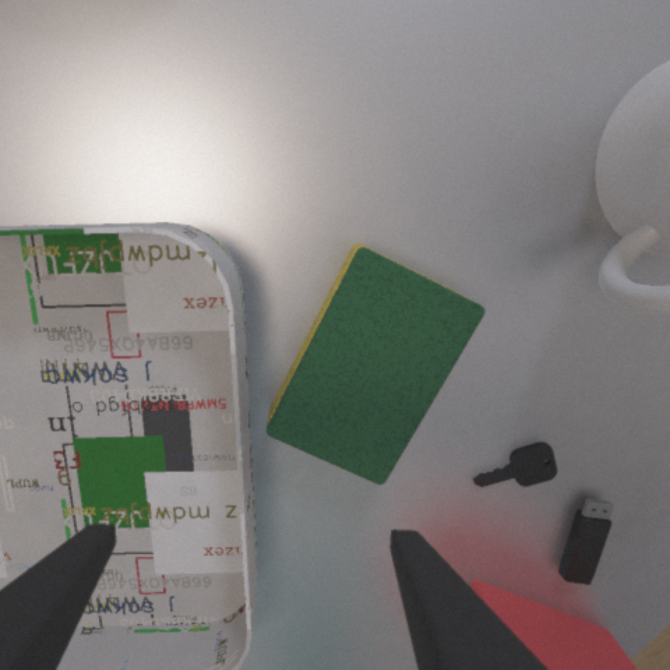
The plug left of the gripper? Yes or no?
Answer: No.
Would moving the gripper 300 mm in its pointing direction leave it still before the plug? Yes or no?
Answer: No.
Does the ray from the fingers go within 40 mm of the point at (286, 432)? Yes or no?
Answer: Yes.
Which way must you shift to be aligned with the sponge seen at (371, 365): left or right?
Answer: Right.
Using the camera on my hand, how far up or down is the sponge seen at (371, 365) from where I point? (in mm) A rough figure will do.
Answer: 12 mm up.
